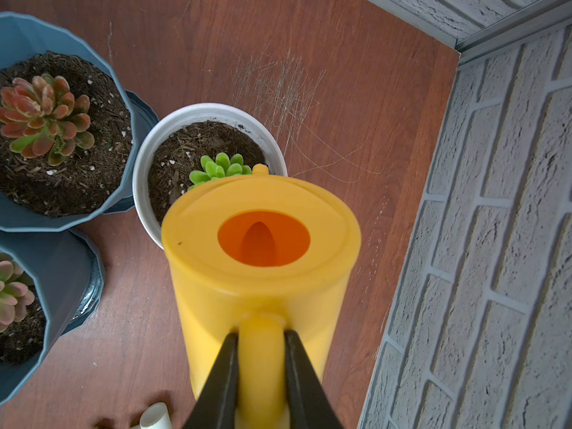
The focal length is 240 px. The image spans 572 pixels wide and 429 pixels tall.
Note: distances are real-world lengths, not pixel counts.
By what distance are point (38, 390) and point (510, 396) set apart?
1.909ft

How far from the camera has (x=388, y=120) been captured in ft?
1.31

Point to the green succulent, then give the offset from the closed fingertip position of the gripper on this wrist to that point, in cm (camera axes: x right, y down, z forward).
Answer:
(221, 168), offset (-4.9, -8.7, 11.3)

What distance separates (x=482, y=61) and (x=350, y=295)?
421mm

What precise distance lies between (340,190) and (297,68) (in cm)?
17.5

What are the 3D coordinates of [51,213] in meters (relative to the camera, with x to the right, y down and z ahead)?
(-0.197, -0.001, 0.182)

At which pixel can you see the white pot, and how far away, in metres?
(141,167), 0.184 metres

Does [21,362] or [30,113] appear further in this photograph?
[21,362]

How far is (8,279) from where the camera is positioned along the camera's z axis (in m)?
0.18

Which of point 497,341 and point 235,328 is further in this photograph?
point 497,341

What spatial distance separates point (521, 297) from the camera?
0.34m

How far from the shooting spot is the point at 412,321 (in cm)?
45.7

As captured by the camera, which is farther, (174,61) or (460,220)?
(460,220)

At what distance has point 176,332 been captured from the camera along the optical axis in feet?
1.05

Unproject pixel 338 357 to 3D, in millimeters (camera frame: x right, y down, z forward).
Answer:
(88, 231, 433)

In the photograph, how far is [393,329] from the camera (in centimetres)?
48.8

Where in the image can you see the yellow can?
(258, 275)

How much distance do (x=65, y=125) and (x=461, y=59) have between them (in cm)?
58.0

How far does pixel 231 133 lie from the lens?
9.00 inches

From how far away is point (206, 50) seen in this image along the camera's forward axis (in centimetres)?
29.1
